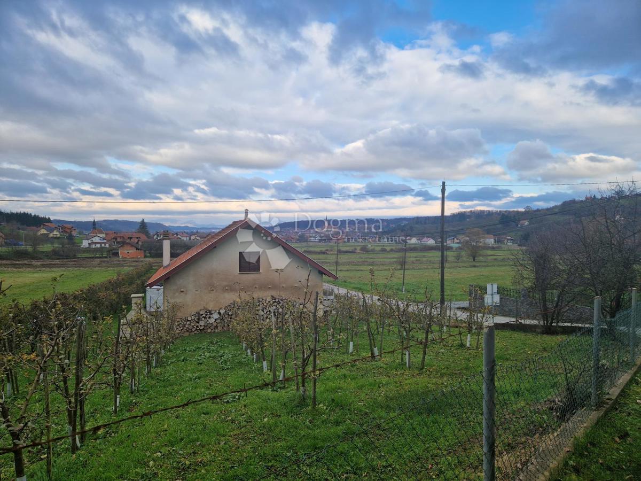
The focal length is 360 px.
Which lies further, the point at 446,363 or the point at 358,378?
the point at 446,363

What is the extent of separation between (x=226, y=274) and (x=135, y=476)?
40.0 feet

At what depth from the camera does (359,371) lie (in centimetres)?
836

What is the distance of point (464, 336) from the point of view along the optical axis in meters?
14.8

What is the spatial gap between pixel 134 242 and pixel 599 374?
45069 millimetres

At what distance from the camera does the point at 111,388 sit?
8242mm

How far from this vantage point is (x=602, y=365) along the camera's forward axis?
225 inches

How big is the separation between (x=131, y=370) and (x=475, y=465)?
261 inches

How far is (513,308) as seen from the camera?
70.5 feet

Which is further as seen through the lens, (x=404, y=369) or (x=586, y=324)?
(x=586, y=324)

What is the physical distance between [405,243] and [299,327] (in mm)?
28986

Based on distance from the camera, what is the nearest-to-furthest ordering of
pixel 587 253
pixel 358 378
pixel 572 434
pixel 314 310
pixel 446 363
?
pixel 572 434
pixel 314 310
pixel 358 378
pixel 446 363
pixel 587 253

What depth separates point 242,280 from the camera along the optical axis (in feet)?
53.8

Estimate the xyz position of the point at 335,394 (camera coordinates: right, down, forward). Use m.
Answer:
(0.28, 2.86, 6.66)

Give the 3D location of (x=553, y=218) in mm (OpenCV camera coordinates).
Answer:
(23125, -2146, 35469)

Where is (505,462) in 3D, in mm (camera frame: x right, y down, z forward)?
(2015, 2416, 3893)

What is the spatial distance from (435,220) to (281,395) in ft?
197

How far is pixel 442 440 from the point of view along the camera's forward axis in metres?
4.70

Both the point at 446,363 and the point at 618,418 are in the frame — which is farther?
the point at 446,363

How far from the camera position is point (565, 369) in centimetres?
501

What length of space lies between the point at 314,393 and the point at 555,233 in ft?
65.5

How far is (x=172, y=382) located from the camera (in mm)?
8172

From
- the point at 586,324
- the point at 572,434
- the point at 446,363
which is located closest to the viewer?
the point at 572,434
